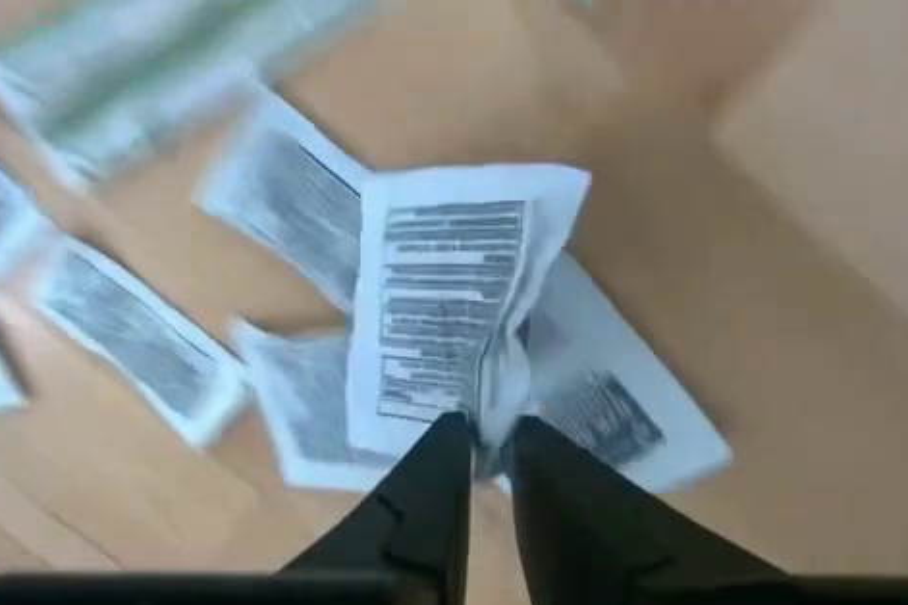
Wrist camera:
**How far must the end effector travel sideways and vertically to aim directly at the white packet seen at <93, 297>?**
Left 0.099 meters, up 0.012 meters.

**How deep is the white packet seen at <93, 297> relative to the fingertips, in the gripper's pointing direction?**
Roughly 0.057 meters.

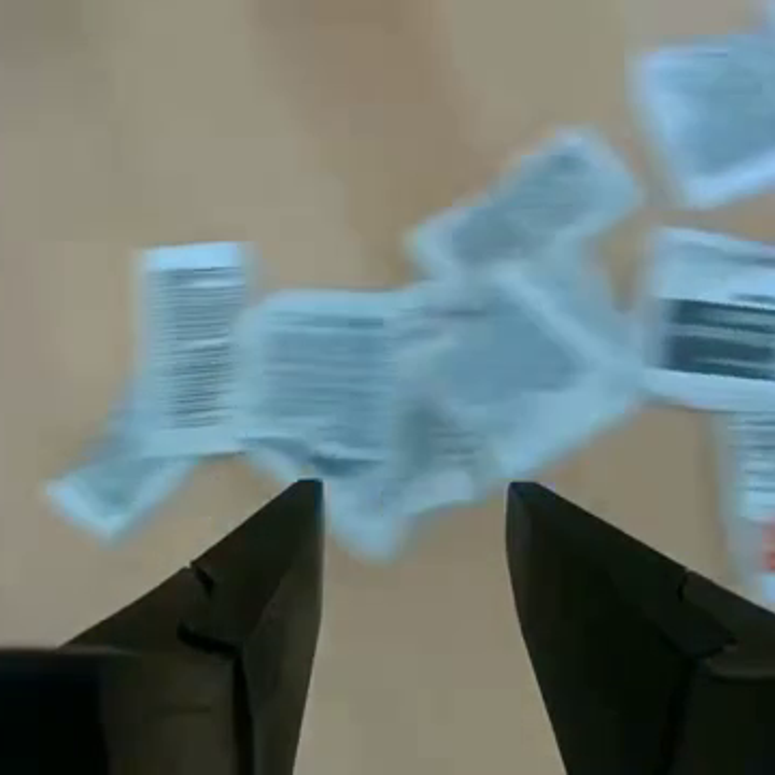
**How far must the end effector travel sideways and vertically to aim directly at the white printed sachet seen at <739, 302>?**
Right 0.092 meters, up 0.016 meters.

**How deep is the white printed sachet seen at <739, 302> relative to the fingertips, in the gripper's pointing direction?**
Roughly 0.085 meters.

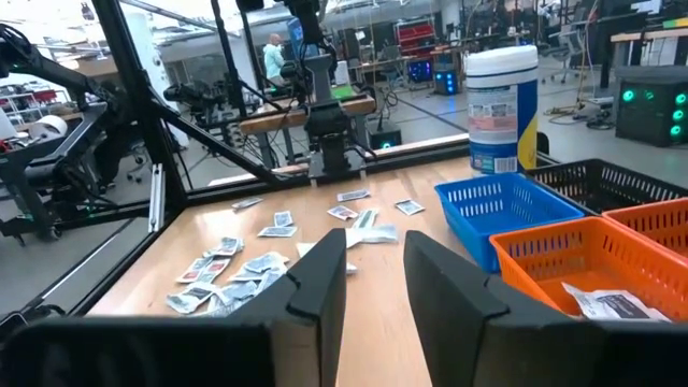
**How deep is the orange bin seen at <584, 253> relative to the fingertips, in the gripper's pointing direction?**
Roughly 0.216 meters.

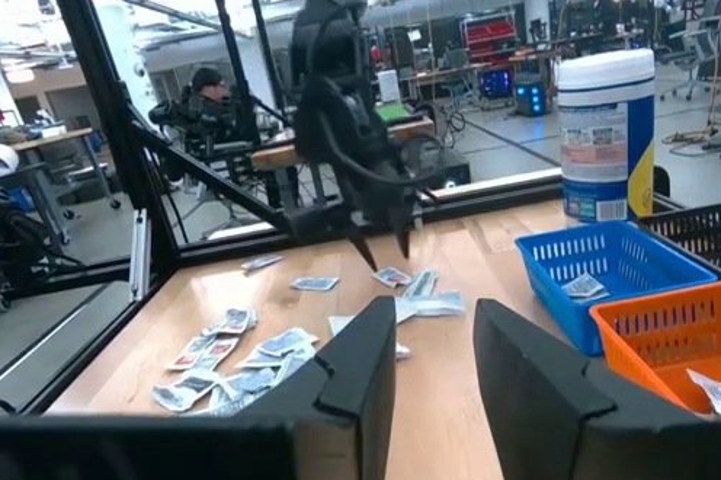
**How deep is the orange bin seen at <717, 329> relative to the fingertips, in the gripper's pointing direction?**
Roughly 0.215 meters.

